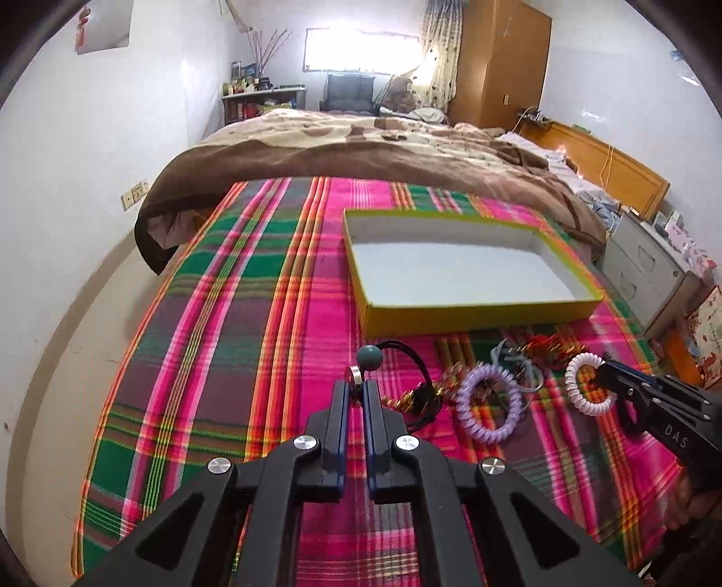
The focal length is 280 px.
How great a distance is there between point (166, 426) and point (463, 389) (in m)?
0.193

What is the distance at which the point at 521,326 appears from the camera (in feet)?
0.737

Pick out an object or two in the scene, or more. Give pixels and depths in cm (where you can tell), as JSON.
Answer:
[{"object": "small silvery ring", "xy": [354, 373]}, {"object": "black cord necklace", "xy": [417, 361]}, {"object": "grey-green bead", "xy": [370, 355], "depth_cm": 13.6}]

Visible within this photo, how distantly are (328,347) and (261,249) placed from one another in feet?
0.470

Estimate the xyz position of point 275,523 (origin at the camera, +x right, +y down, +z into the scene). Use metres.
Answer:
(-0.017, 0.042, 0.043)

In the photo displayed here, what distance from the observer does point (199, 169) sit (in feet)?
1.983

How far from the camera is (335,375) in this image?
181 mm

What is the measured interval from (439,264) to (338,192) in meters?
0.210

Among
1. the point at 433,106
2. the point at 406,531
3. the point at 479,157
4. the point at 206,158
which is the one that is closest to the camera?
the point at 406,531

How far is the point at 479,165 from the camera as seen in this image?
0.891 meters

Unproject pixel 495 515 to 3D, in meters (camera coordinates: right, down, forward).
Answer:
(0.031, 0.045, 0.044)

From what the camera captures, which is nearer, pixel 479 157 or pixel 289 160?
pixel 289 160

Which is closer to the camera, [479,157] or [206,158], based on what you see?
[206,158]

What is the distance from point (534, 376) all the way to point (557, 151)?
80.68 inches

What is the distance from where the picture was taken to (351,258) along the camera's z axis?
236 mm

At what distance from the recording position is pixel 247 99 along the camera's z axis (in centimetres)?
187.4

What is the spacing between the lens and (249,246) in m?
0.276

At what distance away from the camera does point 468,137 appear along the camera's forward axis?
1.165m
